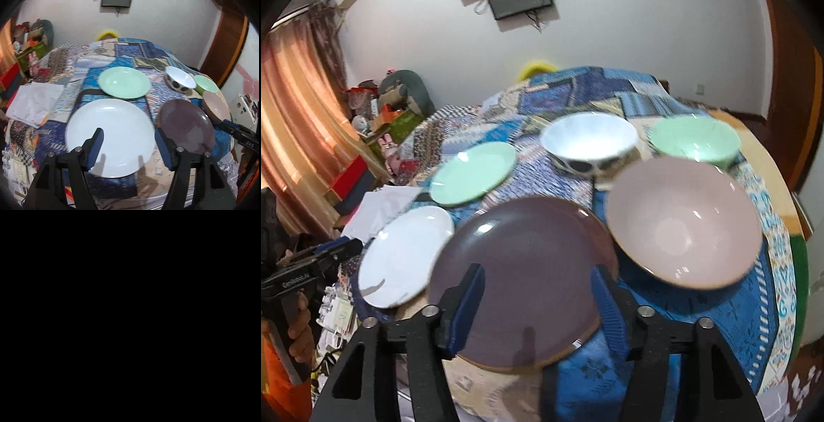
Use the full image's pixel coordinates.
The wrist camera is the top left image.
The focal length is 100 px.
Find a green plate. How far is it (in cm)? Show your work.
Position in the image: (124, 84)
Endpoints: (97, 78), (151, 86)
Size in pixels = √((151 − 97)² + (86 − 78)²) = 55 px
True size ≈ 18.7 cm
Depth = focal length × true size ÷ size in pixels = 100 × 18.7 ÷ 55 = 34.0 cm
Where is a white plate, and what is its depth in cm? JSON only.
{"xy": [111, 137], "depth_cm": 20.8}
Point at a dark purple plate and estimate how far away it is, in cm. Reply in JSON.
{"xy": [186, 124], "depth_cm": 24.0}
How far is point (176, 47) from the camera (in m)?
1.53
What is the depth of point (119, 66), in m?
0.42
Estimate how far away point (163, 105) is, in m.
0.26
